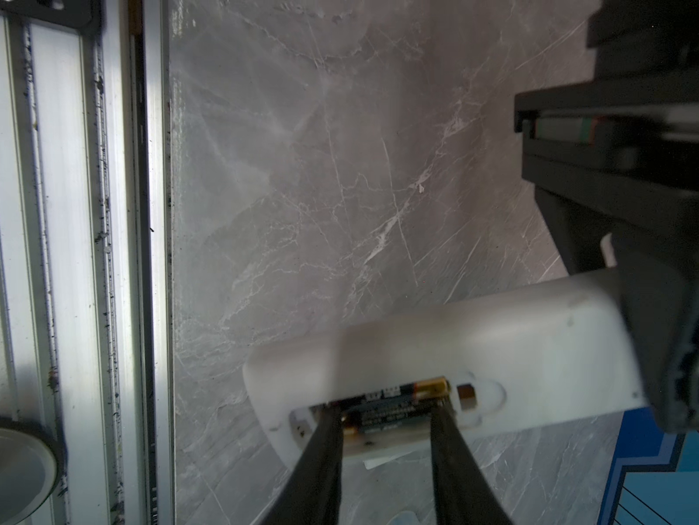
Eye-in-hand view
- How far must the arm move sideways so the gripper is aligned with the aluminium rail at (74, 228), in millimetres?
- About 199 millimetres left, I think.
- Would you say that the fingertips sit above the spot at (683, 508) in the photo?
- Yes.
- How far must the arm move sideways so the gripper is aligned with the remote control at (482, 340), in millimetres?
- About 28 millimetres right, I think.
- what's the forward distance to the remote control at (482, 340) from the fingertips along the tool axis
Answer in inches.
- Looks like 0.2 inches.
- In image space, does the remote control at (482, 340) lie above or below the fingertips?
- The remote control at (482, 340) appears above the fingertips in the photo.
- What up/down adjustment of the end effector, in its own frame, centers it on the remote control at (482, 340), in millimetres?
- It's 27 millimetres up in the gripper's frame.
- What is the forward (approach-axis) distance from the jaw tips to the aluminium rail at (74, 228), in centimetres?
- 11.3 centimetres in the pointing direction.
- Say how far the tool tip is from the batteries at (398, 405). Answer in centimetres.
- 0.6 centimetres, roughly.
